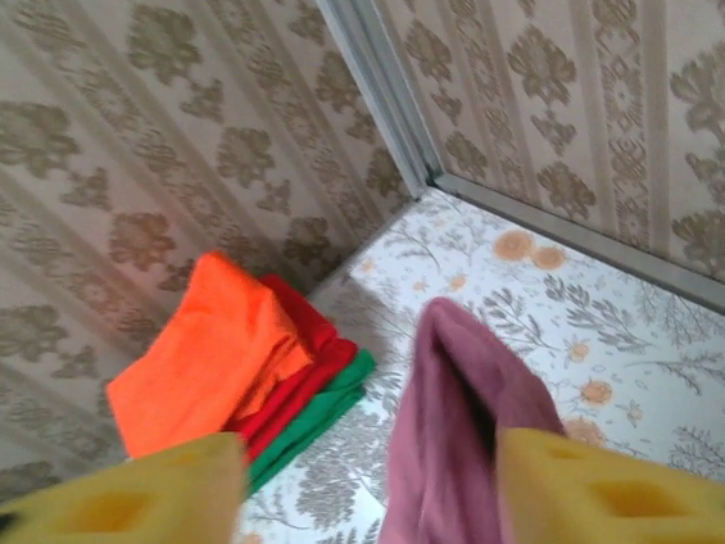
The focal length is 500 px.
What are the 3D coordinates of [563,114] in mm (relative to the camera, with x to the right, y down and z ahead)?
(171, -133, 419)

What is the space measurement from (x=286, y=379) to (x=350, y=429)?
7.4 cm

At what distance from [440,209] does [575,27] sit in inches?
10.44

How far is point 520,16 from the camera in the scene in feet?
1.242

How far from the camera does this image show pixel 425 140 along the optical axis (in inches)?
24.98

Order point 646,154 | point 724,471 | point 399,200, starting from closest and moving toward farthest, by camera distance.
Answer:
1. point 724,471
2. point 646,154
3. point 399,200

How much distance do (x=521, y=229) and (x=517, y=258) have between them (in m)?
0.039

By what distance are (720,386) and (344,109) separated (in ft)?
1.485

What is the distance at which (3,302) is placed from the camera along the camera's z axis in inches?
18.64

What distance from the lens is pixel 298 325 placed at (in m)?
0.465

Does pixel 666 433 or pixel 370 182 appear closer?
pixel 666 433

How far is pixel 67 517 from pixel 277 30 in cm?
52.4

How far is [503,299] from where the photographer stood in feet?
1.537

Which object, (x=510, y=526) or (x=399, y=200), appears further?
(x=399, y=200)

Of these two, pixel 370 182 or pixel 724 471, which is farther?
pixel 370 182

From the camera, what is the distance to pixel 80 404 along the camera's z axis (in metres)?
0.560

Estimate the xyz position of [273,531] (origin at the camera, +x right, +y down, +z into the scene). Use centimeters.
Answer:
(-7.4, 21.7, 42.0)

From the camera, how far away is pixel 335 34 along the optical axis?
1.764ft

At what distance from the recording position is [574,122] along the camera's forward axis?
41.5 centimetres

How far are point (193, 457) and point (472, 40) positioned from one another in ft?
1.470

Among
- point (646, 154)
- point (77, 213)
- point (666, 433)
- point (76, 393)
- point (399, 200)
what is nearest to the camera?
point (666, 433)

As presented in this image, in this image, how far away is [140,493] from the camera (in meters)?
0.071

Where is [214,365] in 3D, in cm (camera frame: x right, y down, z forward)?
(-13.7, 8.6, 46.6)
